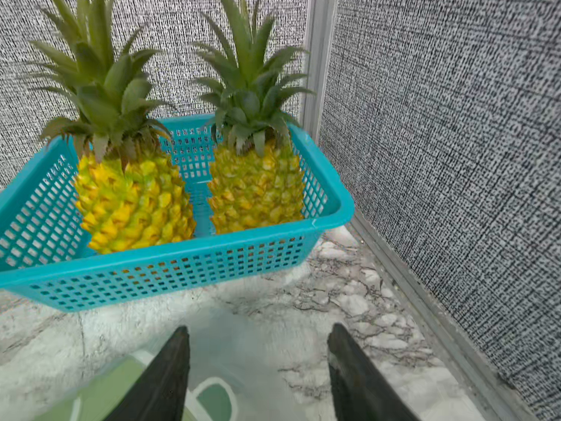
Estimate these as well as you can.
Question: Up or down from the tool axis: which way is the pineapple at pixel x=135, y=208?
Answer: Down

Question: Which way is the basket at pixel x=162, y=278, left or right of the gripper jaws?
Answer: Left

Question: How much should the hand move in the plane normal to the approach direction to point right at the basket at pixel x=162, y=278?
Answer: 4.0 inches to the left and 3.8 inches down

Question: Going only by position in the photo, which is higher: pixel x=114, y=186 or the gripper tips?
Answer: Pixel x=114, y=186

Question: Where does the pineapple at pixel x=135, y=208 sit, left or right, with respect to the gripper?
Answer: Left

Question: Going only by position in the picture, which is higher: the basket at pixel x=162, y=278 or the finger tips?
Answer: The basket at pixel x=162, y=278

